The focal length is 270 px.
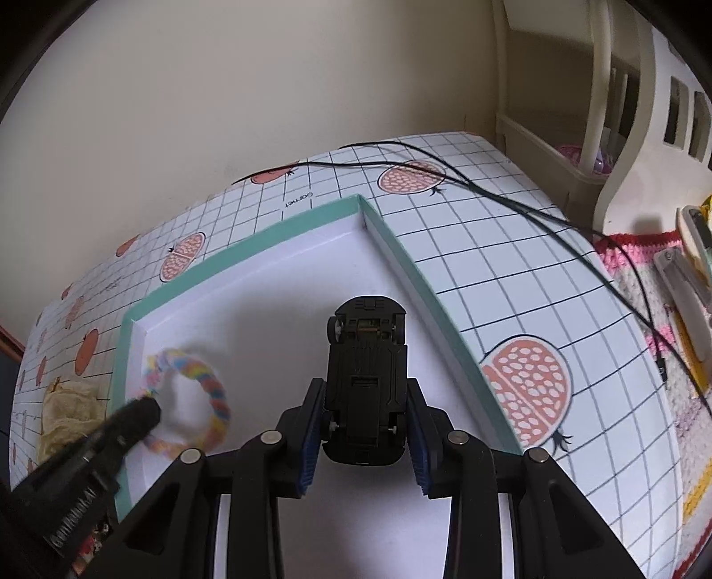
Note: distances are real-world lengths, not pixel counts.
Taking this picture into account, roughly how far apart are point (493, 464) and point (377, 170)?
0.902 feet

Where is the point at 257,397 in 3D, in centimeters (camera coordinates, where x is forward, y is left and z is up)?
(14.7, 6.0, -4.9)

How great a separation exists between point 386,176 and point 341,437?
239 millimetres

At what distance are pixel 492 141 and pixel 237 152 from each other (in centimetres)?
41.7

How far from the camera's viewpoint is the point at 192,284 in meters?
0.190

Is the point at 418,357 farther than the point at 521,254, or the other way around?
the point at 521,254

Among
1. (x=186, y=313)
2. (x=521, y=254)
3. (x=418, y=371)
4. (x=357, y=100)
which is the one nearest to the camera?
(x=418, y=371)

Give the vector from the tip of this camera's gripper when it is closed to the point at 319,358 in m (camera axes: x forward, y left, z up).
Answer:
(0.025, 0.025, 0.011)

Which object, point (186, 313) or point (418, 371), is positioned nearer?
point (418, 371)

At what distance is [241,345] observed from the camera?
0.169 meters

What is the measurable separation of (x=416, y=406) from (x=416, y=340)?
0.191 ft

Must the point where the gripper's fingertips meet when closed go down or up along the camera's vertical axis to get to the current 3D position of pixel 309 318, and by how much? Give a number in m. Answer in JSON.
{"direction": "up", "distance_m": 0.034}

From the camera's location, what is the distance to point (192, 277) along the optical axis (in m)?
0.186

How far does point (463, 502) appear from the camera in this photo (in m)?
0.051

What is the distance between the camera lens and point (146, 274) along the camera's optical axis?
0.256m

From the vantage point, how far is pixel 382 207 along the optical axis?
0.727 feet

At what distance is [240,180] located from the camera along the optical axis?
0.317 m

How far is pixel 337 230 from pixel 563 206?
279mm

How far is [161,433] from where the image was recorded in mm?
138

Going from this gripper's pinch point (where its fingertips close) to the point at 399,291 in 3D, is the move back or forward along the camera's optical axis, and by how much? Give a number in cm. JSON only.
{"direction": "forward", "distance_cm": 3.9}

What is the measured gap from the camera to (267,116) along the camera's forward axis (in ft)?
0.977

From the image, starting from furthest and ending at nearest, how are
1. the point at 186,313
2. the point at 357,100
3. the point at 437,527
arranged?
the point at 357,100 > the point at 186,313 > the point at 437,527

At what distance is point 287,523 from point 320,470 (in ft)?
0.118

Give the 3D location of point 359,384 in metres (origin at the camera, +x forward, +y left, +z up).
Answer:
(0.107, 0.001, -0.028)

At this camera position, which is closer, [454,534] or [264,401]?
[454,534]

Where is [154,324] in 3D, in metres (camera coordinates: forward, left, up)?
(0.196, 0.186, -0.010)

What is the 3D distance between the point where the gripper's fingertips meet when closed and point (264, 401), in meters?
0.061
